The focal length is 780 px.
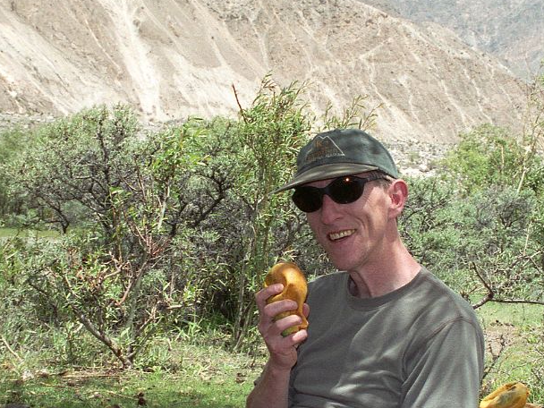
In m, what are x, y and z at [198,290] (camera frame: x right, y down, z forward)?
(-0.71, 0.83, 7.56)

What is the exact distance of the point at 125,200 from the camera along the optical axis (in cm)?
781

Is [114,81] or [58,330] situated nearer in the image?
[58,330]

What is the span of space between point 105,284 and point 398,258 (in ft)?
16.1

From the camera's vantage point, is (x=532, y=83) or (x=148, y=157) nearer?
(x=148, y=157)

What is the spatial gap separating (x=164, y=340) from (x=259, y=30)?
7174 cm

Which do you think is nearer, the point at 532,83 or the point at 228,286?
the point at 228,286

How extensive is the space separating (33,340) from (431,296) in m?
5.61

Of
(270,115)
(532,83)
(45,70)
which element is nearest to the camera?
(270,115)

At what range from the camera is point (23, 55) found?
5300cm

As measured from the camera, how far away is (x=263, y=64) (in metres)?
74.4

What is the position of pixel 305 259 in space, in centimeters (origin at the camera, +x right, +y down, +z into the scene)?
(37, 60, 841)

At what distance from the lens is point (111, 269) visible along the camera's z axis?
724 cm

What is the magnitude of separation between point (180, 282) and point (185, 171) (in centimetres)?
116

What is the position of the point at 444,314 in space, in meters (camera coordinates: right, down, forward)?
(0.52, 0.33, 2.31)

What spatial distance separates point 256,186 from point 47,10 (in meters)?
56.0

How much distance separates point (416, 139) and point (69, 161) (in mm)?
65481

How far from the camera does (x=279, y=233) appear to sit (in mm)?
8421

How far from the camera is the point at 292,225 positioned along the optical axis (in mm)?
8194

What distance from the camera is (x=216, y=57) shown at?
69.8m

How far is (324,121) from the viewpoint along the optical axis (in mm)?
8104

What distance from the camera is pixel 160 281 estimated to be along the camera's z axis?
7.57m

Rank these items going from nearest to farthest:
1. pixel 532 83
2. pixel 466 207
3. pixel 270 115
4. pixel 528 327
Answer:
pixel 528 327 < pixel 270 115 < pixel 466 207 < pixel 532 83
